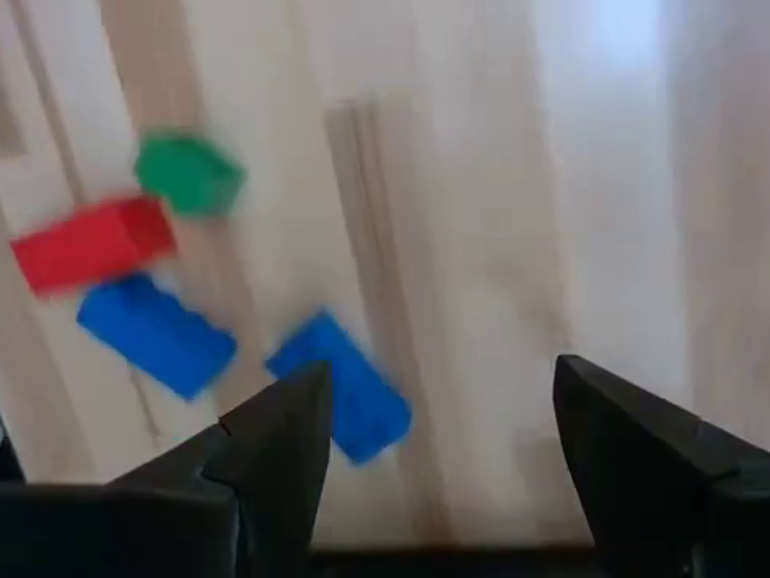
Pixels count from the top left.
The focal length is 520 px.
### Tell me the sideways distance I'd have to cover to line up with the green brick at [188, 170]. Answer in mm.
Just about 92 millimeters to the left.

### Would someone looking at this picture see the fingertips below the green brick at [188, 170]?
Yes.

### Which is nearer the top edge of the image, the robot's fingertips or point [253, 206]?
Point [253, 206] is closer to the top edge than the robot's fingertips.

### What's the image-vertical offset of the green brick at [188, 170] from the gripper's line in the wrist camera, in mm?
28 millimeters up relative to the gripper axis.

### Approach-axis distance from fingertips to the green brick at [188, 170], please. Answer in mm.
Looks like 115 millimeters.

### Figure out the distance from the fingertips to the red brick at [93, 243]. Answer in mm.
183 millimeters in a straight line.

